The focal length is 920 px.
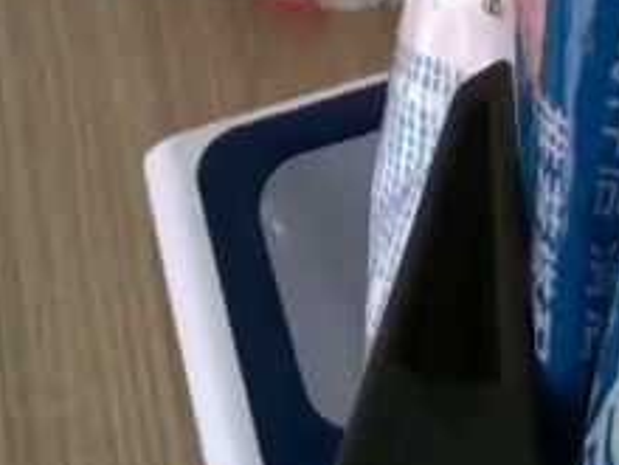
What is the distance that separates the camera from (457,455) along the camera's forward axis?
7.4cm

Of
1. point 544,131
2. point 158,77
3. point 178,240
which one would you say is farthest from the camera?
point 158,77

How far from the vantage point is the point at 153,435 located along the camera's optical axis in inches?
9.53

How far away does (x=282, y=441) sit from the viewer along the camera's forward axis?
0.199 metres

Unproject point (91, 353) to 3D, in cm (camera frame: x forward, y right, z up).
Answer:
(25.0, -5.4, -3.0)

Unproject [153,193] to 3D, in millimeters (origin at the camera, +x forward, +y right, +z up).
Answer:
(225, -35, 10)

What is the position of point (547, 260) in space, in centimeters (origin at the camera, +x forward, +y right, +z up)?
(7.6, 2.0, -0.2)

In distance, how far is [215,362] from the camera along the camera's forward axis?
0.677 feet

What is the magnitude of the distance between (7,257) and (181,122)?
0.191 feet

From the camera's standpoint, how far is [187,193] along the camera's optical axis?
0.221 meters

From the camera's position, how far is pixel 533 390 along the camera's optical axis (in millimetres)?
77

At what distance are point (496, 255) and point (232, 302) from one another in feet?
0.423

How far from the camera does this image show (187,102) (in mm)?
277

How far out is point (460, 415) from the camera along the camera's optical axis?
0.076m

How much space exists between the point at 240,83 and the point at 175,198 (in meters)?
0.069

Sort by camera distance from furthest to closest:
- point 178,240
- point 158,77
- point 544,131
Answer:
point 158,77
point 178,240
point 544,131

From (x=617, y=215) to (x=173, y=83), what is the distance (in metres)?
0.224

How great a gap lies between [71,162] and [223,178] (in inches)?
2.66

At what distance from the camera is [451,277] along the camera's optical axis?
87 millimetres

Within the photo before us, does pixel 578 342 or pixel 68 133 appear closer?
pixel 578 342

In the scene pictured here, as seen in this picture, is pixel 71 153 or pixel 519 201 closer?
pixel 519 201

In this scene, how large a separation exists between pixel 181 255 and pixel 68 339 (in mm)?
53

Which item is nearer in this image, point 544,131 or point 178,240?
point 544,131
